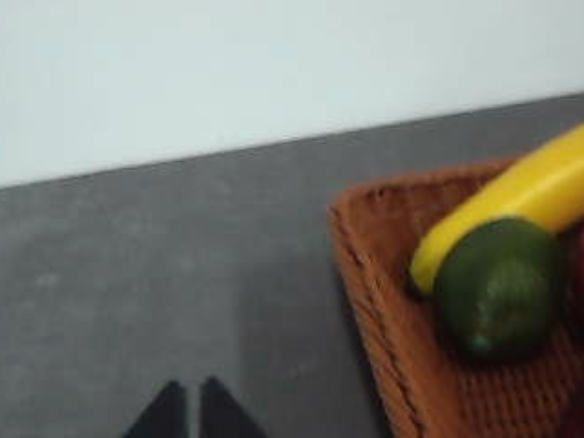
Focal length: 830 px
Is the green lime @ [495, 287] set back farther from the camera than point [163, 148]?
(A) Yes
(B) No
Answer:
(B)
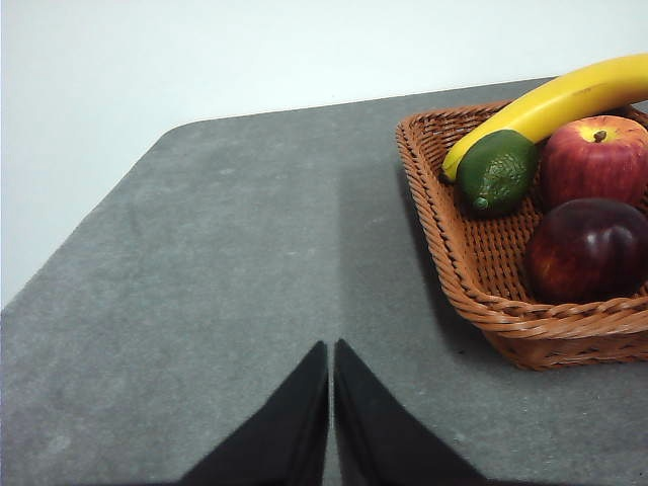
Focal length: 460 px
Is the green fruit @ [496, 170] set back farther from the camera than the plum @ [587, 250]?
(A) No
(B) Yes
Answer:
(B)
